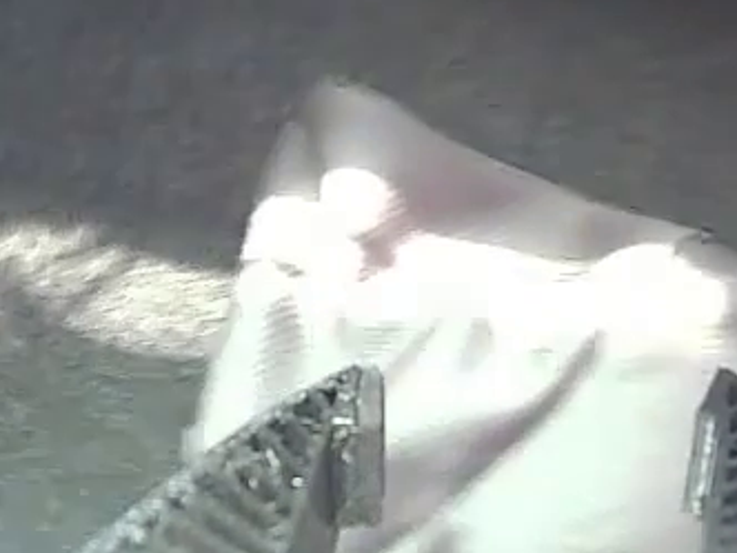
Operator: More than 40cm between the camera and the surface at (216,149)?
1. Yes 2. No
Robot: 2
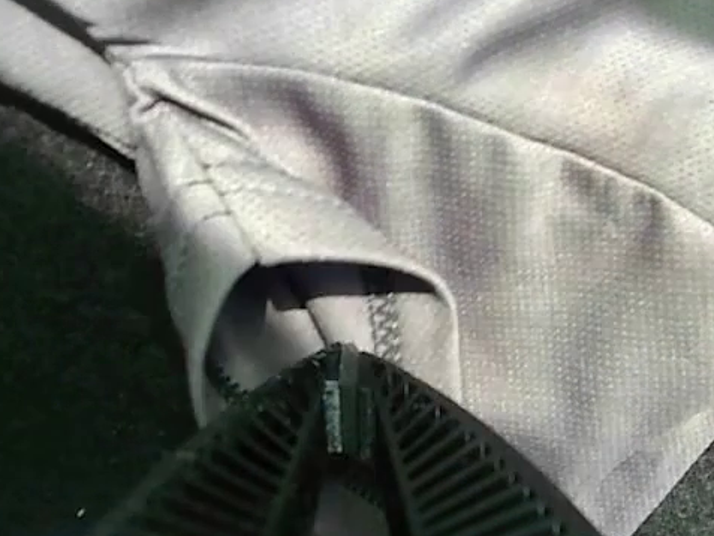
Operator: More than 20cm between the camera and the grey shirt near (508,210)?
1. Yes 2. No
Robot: 2
